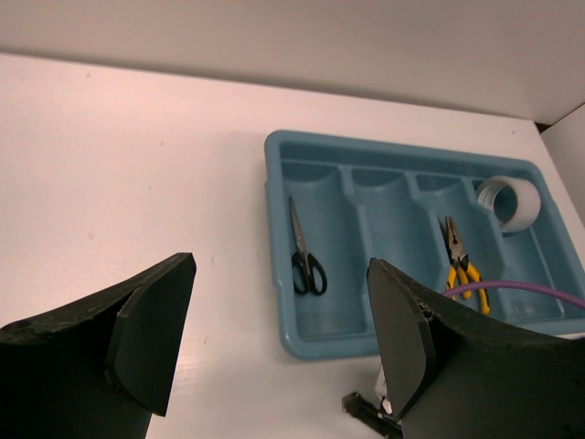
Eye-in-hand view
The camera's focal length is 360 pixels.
In gripper-forward terms, how far away is the scissors @ (303, 260) from the tips?
The scissors @ (303, 260) is 7.8 inches ahead.

Which direction and how far sideways to align the fingertips with the scissors @ (303, 260)?
Maybe 0.8 inches to the right.

